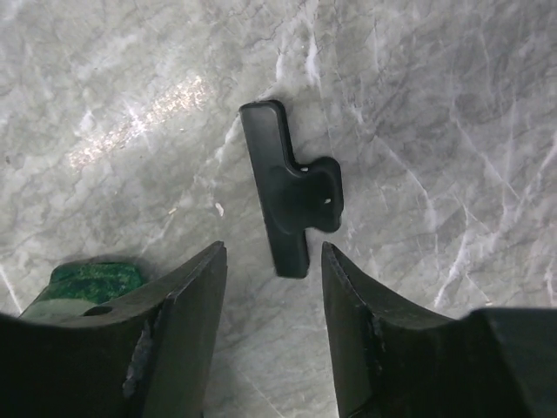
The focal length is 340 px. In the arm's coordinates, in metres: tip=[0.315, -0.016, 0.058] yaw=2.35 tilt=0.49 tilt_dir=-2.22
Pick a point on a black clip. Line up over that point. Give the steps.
Black clip: pixel (300, 196)
Spot straight below the gripper: (281, 214)
Gap right in the picture ≈ 0.011 m
Gap up in the picture ≈ 0.012 m
Picture right, in the arm's axes = (cos(yaw), sin(yaw)) = (cos(2.35), sin(2.35)) = (-0.703, 0.711)
Picture up, in the arm's axes = (-sin(yaw), cos(yaw)) = (-0.711, -0.703)
Move = gap right × picture right + gap up × picture up = 0.011 × (-0.703, 0.711) + 0.012 × (-0.711, -0.703) = (-0.016, -0.001) m
Target = tip + move = (0.315, -0.016) + (-0.016, -0.001) = (0.299, -0.017) m
Length of the move = √((-0.016)² + (-0.001)²) = 0.016 m
Lined up before the move (within 0.02 m)? 0.016 < 0.02, so yes
